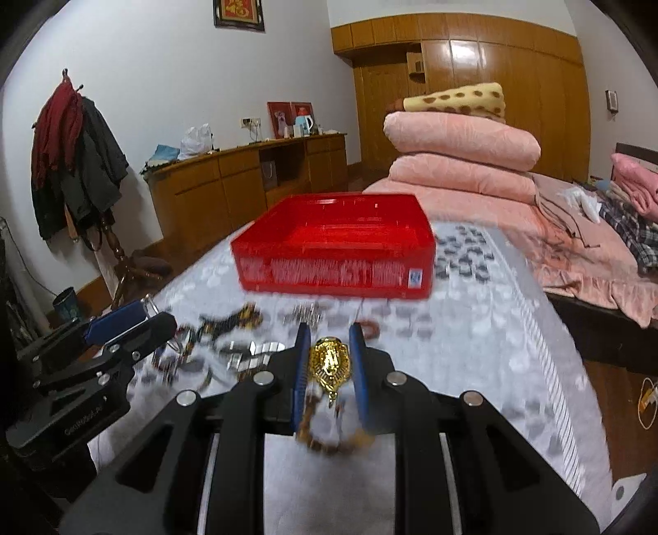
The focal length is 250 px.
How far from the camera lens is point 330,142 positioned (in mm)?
2482

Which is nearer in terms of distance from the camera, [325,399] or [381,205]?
[325,399]

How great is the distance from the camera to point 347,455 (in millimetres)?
139

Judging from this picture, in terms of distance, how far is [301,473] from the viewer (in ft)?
0.418

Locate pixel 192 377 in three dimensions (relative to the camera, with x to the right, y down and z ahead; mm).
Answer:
(-132, 103, 201)

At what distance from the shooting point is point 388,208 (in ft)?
1.478

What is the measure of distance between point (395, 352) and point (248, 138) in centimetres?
248.5

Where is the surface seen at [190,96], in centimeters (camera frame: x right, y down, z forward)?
(-115.1, -143.4, 148.3)

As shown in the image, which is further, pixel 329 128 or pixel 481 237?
pixel 329 128

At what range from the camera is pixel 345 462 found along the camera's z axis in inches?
5.27

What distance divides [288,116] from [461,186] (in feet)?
7.638

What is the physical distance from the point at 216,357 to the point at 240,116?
2.447 m

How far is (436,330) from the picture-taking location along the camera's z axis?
23.2 cm

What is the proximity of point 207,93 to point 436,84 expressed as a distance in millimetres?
2627

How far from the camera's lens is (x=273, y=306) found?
29.3 cm

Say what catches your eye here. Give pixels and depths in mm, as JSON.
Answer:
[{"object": "red box", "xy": [337, 246], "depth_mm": 263}, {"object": "coat stand", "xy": [119, 251], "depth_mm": 1145}, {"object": "gold pendant", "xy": [330, 363], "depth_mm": 110}]

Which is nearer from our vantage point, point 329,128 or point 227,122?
point 227,122

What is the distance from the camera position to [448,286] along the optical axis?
29.2 centimetres
